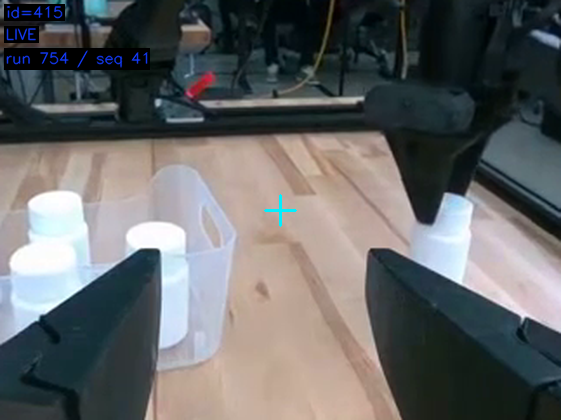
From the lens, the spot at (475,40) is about 34.0 cm away.
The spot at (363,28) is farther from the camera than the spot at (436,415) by 481.1 cm.
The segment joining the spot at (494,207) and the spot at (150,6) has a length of 43.2 cm.
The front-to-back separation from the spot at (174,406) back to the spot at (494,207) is 27.8 cm.
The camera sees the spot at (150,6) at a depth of 62.6 cm.
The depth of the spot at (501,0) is 33.2 cm.
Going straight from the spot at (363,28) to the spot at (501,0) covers 482.3 cm.
